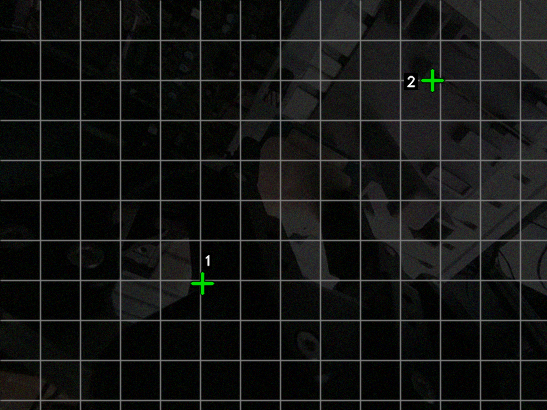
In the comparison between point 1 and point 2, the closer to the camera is point 1.
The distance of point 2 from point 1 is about 30.1 cm.
